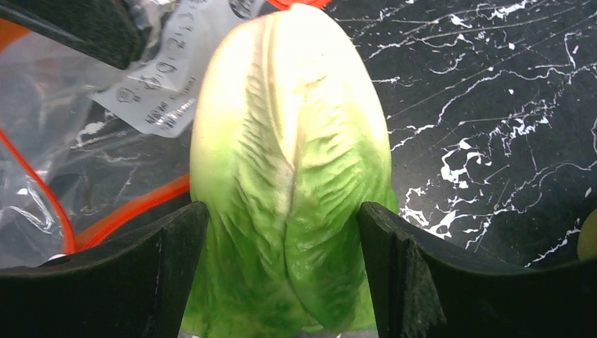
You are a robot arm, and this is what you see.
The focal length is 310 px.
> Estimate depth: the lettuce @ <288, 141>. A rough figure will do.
Somewhere near 13 centimetres.
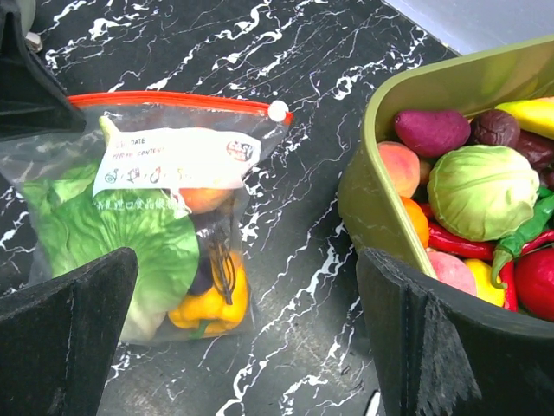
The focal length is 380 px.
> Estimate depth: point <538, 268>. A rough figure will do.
Somewhere near 39 centimetres.
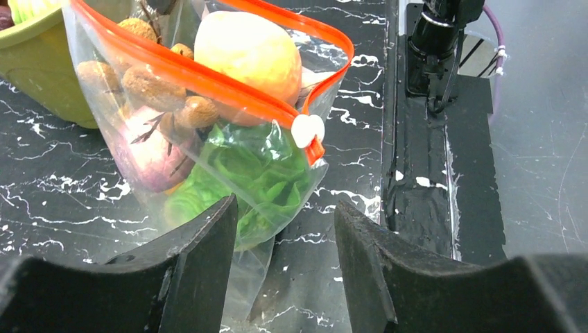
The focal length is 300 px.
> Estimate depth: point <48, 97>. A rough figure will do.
Somewhere near 35 centimetres.
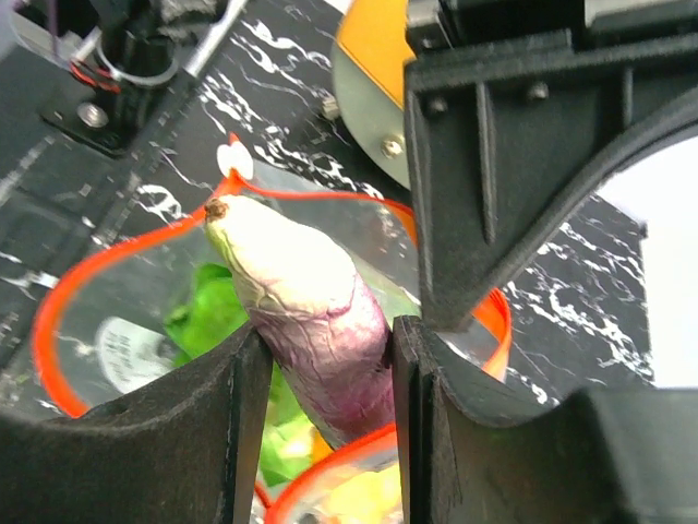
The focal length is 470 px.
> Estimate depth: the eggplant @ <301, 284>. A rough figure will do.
Somewhere near 11 centimetres.
